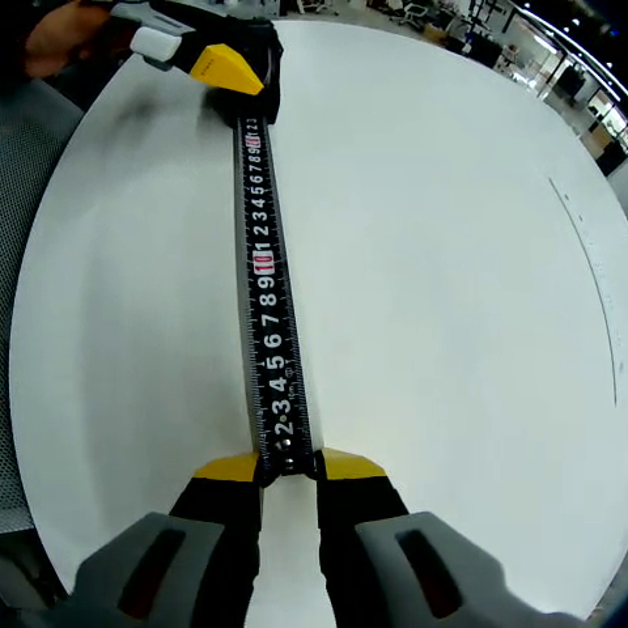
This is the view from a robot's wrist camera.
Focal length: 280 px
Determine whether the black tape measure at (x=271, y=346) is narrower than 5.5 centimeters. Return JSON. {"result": true}
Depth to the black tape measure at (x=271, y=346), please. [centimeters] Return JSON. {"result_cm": 12.4}
